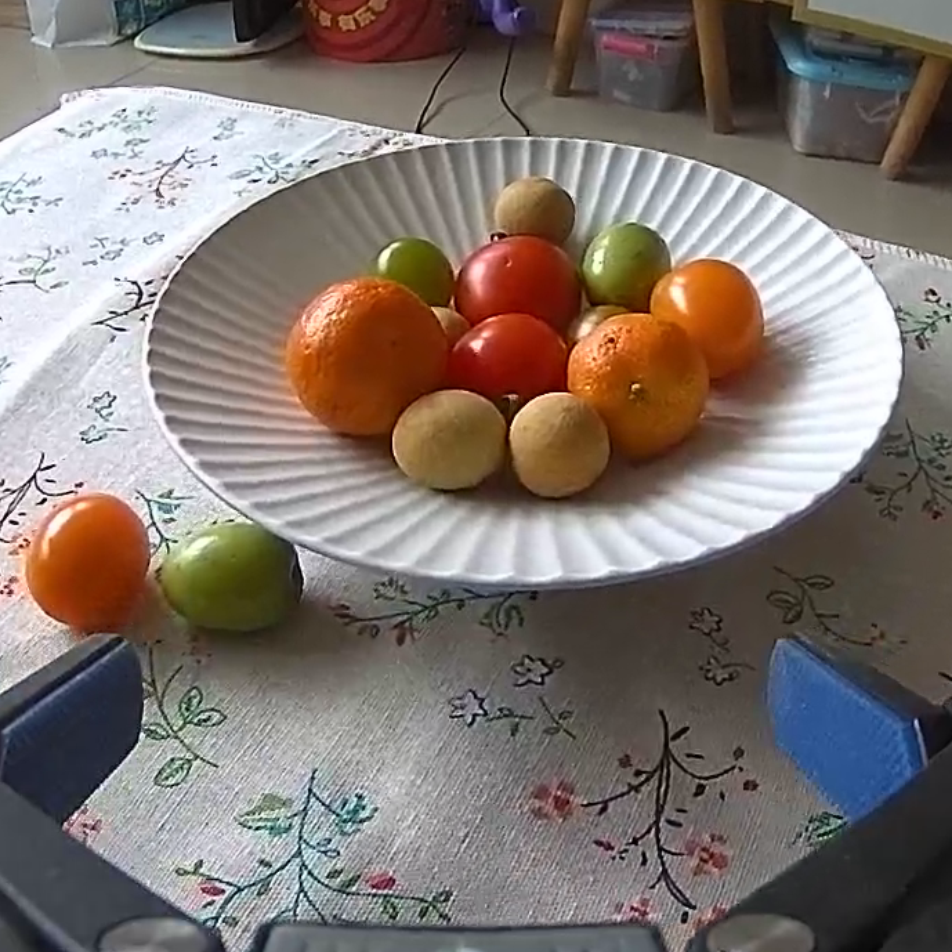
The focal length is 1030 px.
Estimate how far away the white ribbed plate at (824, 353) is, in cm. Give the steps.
True size ~ 19.7 cm
Edges: (141, 365), (902, 365)
Size in the image = 902 - 141 = 761 px
Depth = focal length * true size / size in the image = 1030 * 19.7 / 761 = 26.7 cm
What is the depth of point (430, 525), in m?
0.230
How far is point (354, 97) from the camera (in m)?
1.294
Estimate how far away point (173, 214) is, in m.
0.410
